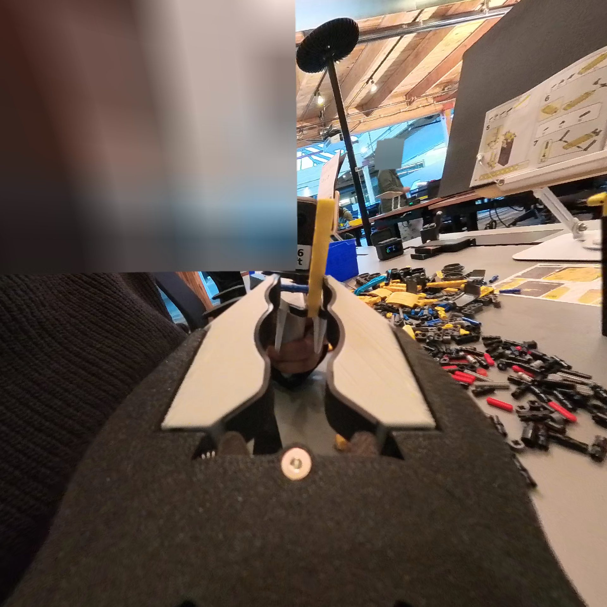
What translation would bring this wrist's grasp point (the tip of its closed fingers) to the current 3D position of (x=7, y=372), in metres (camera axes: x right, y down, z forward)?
(-0.179, 0.056, 0.001)

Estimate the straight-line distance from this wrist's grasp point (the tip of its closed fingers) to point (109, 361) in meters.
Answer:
0.17

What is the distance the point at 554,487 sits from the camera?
0.13 meters

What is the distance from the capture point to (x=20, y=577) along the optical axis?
0.13 m

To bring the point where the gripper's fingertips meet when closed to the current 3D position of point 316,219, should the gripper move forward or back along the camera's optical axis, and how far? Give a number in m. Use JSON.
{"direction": "back", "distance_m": 0.026}

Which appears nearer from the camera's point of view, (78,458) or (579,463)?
(579,463)

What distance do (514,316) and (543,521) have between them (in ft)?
0.76

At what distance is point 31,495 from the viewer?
0.465 feet

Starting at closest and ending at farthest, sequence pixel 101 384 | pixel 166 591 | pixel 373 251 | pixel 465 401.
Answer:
pixel 166 591 < pixel 465 401 < pixel 101 384 < pixel 373 251

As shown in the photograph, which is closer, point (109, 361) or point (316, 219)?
point (316, 219)

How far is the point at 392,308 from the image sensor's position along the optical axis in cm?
40.7

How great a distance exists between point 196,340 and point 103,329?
0.562 feet

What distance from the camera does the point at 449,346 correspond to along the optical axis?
271mm

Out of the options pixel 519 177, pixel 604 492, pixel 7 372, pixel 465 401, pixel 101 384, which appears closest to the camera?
pixel 465 401

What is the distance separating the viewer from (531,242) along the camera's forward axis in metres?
0.54

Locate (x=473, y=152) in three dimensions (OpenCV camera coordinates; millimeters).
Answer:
(326, -291, 489)

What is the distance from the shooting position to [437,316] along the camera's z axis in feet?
1.14

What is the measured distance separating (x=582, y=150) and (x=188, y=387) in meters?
0.52

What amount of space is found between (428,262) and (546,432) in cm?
53.4

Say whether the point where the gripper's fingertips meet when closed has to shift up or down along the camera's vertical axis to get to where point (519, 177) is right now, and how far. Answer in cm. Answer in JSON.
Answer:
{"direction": "up", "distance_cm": 18.0}

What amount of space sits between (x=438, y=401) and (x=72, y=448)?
0.721ft

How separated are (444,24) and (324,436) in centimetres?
567.2

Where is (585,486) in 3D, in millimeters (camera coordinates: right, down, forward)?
(144, 93, 130)

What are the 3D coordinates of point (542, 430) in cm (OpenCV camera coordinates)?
(14.9, 7.9, 15.9)

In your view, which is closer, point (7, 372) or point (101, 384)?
point (7, 372)

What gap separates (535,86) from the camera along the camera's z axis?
1.279ft

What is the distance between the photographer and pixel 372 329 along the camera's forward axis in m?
0.10
